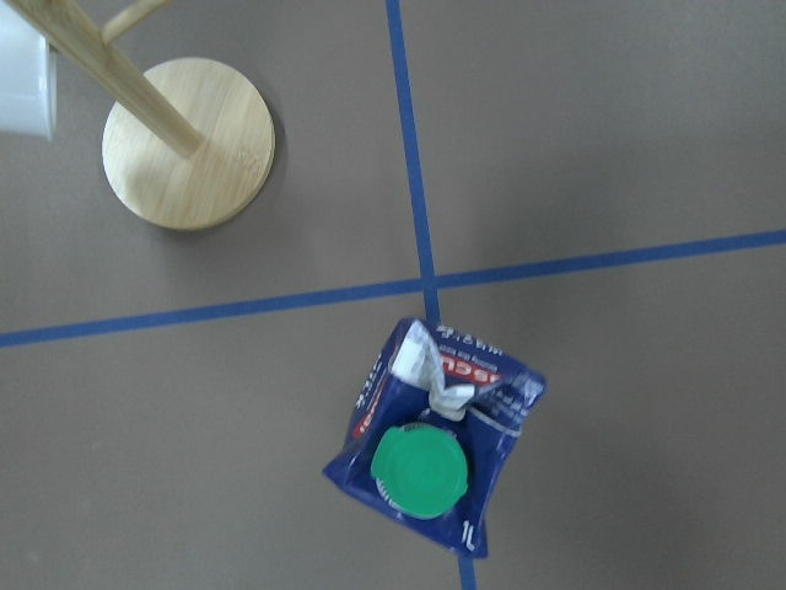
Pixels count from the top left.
> distance from camera to the smooth green plastic cap near [419, 464]? A rough figure will do.
Its depth is about 0.21 metres.
> How far does the wooden stand near [189, 141] sit from the smooth green plastic cap near [419, 464]? A rough figure will do.
The distance is about 0.30 metres.
> In this image, is the smooth green plastic cap near [419, 464] narrower than 0.056 metres? Return a boolean.
True
